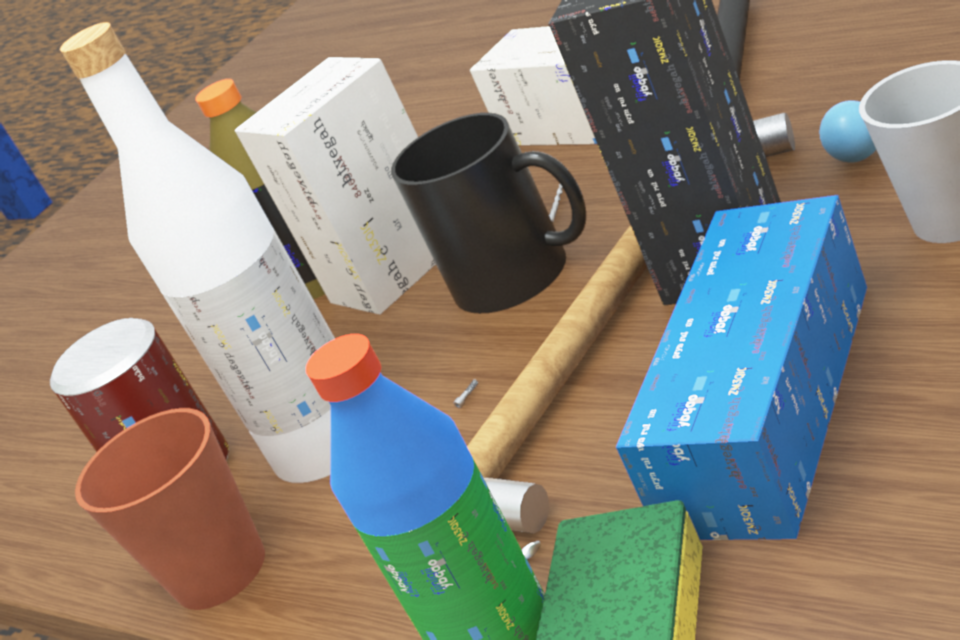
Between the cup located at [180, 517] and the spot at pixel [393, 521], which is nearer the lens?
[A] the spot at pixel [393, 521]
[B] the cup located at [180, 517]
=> A
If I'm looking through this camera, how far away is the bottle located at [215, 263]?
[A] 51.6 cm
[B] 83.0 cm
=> B
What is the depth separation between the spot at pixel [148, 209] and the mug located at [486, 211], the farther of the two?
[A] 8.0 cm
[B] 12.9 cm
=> B
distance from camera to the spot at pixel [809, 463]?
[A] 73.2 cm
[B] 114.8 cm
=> A
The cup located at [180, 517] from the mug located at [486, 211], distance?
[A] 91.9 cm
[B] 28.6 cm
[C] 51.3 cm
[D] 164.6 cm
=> B
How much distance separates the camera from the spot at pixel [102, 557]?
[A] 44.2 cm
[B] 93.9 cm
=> B
